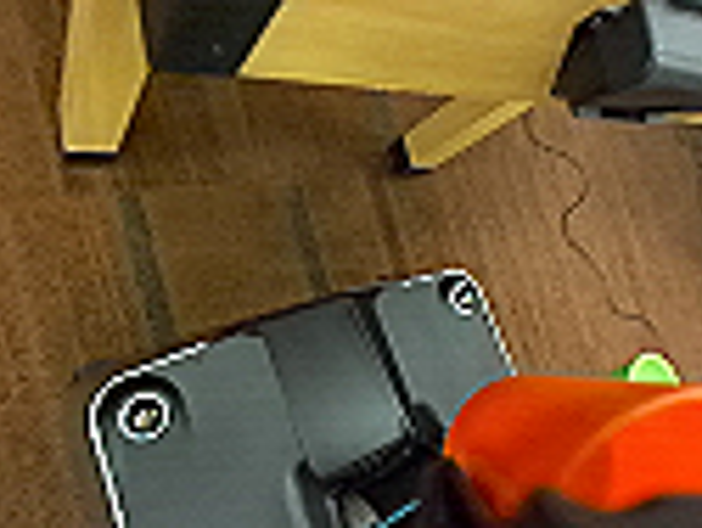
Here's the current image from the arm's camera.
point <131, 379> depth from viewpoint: 631 mm
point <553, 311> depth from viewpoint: 1457 mm
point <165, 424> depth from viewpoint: 620 mm
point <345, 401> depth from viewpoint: 779 mm
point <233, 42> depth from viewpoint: 372 mm
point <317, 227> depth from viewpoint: 1113 mm
